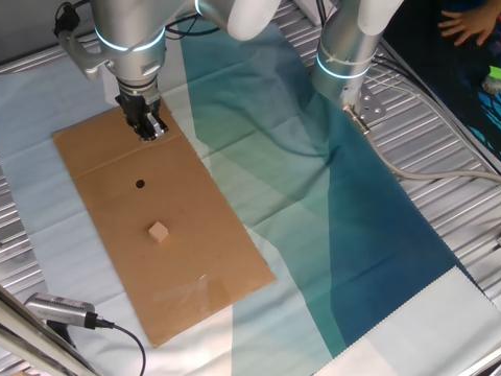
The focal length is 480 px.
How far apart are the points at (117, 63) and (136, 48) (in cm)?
4.8
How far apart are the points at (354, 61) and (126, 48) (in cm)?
56.2
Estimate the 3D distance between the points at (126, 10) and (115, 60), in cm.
10.7
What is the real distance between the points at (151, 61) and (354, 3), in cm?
43.5
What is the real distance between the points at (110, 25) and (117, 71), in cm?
9.9
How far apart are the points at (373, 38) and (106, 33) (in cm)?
58.4
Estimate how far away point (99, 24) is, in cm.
65.7
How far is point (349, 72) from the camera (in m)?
1.073
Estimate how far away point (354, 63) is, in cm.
104.7
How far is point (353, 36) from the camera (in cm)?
98.1
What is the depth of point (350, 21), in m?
0.957
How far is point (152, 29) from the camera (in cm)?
66.5
